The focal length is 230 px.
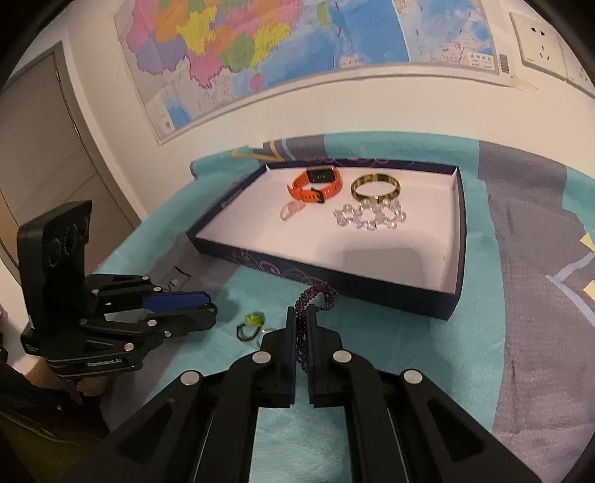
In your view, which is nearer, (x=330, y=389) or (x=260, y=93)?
(x=330, y=389)

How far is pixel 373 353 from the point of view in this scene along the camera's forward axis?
0.449 feet

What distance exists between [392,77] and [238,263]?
1.095 feet

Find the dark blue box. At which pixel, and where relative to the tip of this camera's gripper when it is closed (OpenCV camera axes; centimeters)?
[372, 288], offset (5.0, -1.5, 2.1)

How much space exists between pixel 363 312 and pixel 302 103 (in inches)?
14.18

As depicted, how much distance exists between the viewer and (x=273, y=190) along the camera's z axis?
341mm

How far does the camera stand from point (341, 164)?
0.294 meters

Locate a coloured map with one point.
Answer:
(279, 48)

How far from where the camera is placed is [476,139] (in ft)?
0.725

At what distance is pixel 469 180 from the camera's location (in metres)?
0.220

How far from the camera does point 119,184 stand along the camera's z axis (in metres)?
1.033

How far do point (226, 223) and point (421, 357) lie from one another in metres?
0.280

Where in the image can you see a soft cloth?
[521,334]

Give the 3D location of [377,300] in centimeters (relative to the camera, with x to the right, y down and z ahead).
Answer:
(5.8, 3.2, 15.7)

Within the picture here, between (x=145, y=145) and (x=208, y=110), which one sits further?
(x=145, y=145)

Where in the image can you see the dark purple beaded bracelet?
(316, 297)

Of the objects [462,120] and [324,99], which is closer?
[462,120]

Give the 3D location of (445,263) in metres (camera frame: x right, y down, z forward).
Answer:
(0.124, 0.006, 0.164)

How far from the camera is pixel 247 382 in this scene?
64 mm

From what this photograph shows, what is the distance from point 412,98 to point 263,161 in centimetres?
32.3

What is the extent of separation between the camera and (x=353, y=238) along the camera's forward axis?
21.8 cm
